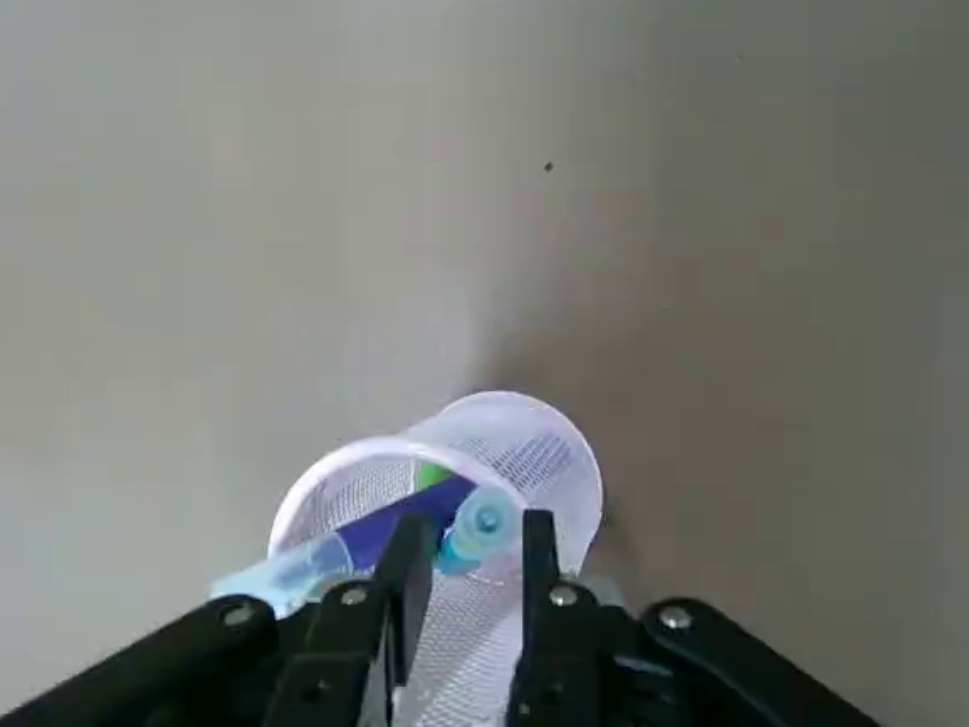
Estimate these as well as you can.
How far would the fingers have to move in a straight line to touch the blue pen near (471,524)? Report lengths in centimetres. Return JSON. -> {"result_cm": 1.8}
